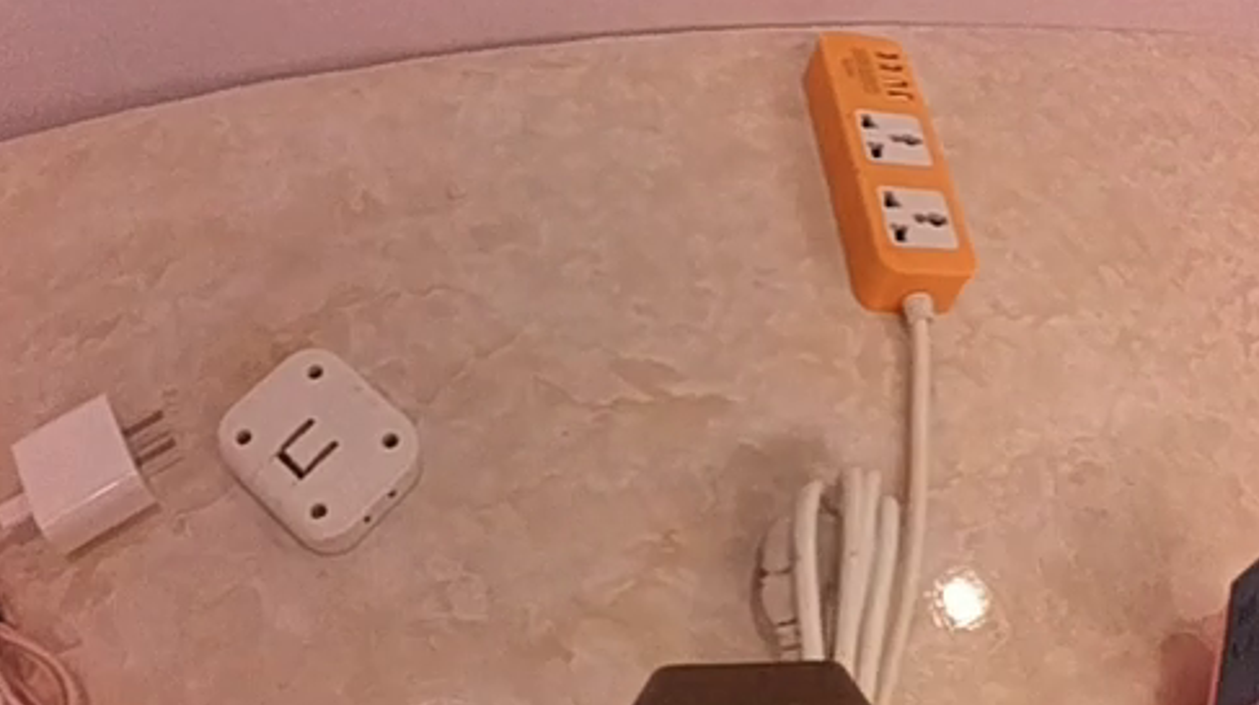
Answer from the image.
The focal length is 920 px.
If the camera may only move in a straight line, which of the plug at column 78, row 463 or the orange socket strip is the longer trip to bump?
[A] the plug
[B] the orange socket strip
B
Does moving the plug rightward, as the camera sees it, eat into the gap between it and the orange socket strip?
[A] yes
[B] no
A
In image pixel coordinates, with x growing rightward, does the plug have a larger x value than the orange socket strip?
[A] yes
[B] no
B
With y measured upward from the image's bottom edge, which of the plug or the orange socket strip comes first when sorting by y ascending?
[A] the orange socket strip
[B] the plug
B
Would an on-camera flash light the plug less strongly than the orange socket strip?
[A] no
[B] yes
A
